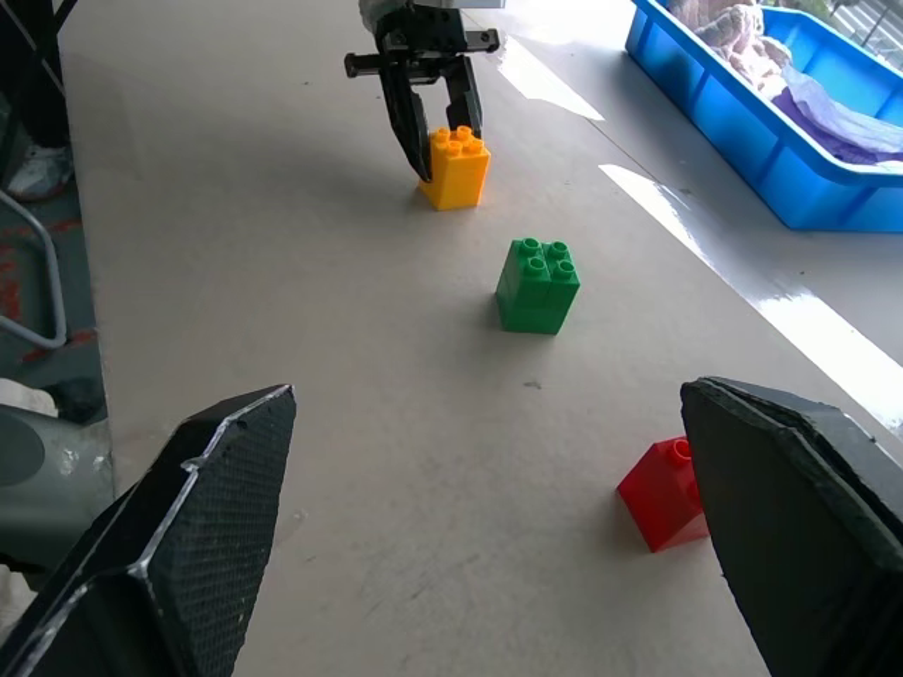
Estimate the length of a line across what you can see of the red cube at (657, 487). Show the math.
Physical size ≈ 3.9 cm
Edges: (648, 448), (672, 547)
Size in pixels = √((672 - 648)² + (547 - 448)²) = 102 px
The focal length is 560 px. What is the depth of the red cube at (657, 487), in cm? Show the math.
Depth = focal length · physical size / size in pixels = 560 · 3.9 / 102 = 21.4 cm
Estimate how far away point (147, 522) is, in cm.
6.1
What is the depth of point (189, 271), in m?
0.277
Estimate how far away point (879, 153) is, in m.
0.460
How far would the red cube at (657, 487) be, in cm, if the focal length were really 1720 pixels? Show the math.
Depth = focal length · physical size / size in pixels = 1720 · 3.9 / 102 = 65.8 cm
